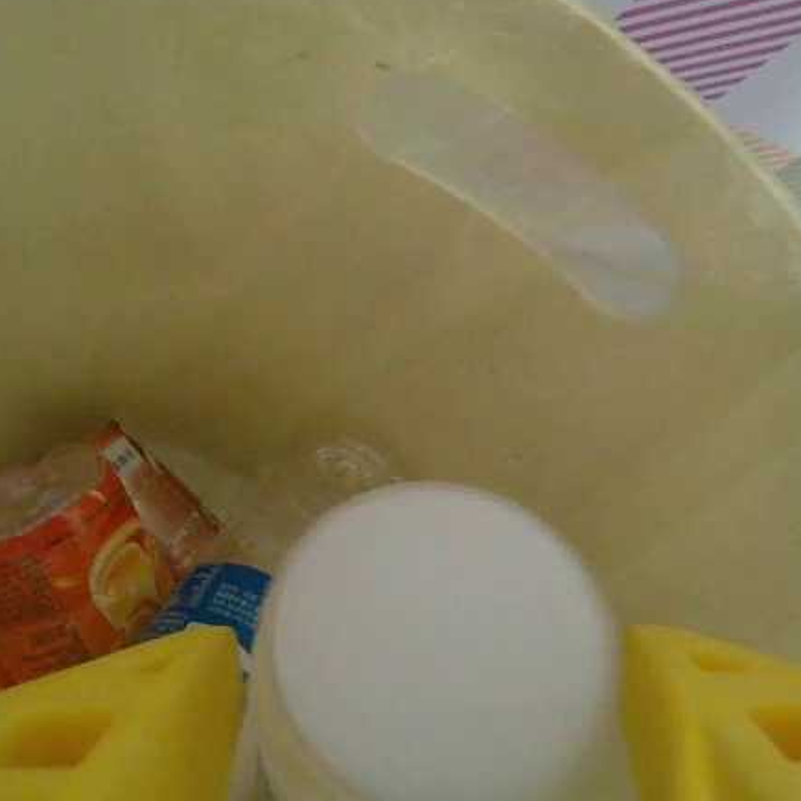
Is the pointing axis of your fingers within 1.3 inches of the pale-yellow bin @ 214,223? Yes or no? no
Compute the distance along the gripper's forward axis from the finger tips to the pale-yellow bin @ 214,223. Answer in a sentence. The approach-axis offset between the TCP and the pale-yellow bin @ 214,223 is 11.8 centimetres.
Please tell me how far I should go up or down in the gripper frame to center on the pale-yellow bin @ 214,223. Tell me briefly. Move the gripper 3.0 centimetres up.
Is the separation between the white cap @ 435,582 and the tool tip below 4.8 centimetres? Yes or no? yes
